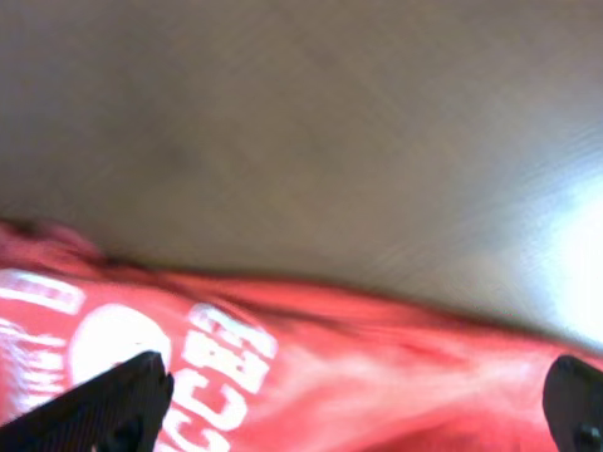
How far do the fingertips need to slide left or right to match up with the red fabric at 318,368?
1) left by 2.8 centimetres 2) right by 2.8 centimetres
1
how far do I still have to push forward to be even with the red fabric at 318,368
1) 3.7 centimetres 2) 5.9 centimetres 3) 9.4 centimetres 4) 15.2 centimetres
4
